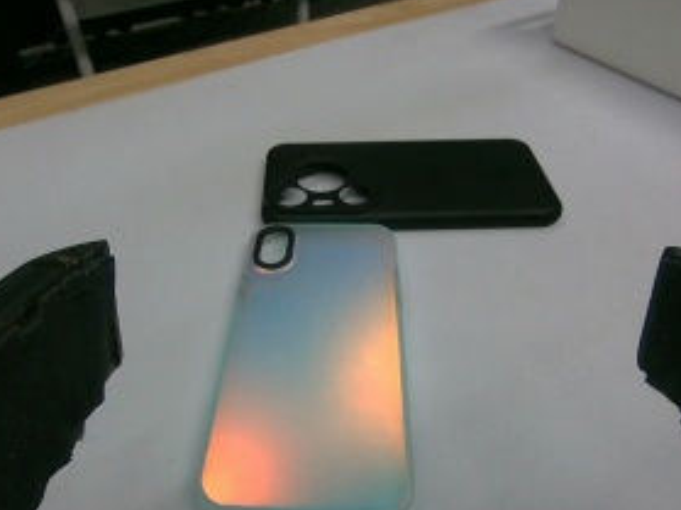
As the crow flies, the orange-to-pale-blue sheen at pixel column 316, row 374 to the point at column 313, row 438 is 27 mm.
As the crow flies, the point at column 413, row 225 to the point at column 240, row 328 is 111 mm.
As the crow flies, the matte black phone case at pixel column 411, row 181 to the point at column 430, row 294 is 76 mm.
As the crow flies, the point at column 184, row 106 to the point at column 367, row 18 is 273 mm.
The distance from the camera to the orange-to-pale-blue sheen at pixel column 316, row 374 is 213 mm.
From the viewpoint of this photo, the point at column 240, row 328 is 227 mm away.
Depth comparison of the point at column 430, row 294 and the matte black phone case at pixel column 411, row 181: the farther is the matte black phone case at pixel column 411, row 181.
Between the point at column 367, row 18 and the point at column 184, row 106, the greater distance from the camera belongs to the point at column 367, row 18.
